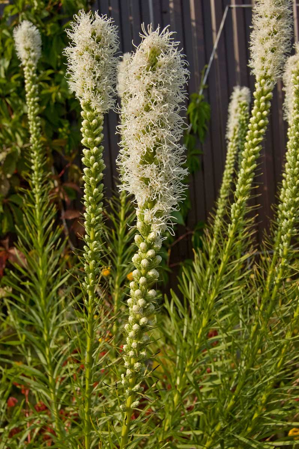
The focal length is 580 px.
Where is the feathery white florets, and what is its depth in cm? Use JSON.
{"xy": [153, 126], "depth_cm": 45.3}
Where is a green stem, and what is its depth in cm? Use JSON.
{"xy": [40, 227], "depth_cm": 73.0}
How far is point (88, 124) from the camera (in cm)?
53.6
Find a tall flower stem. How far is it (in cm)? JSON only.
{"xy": [92, 105], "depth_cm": 52.9}
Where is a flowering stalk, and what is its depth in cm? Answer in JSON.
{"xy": [262, 94], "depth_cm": 61.9}
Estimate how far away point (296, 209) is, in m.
0.624
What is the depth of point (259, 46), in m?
0.621
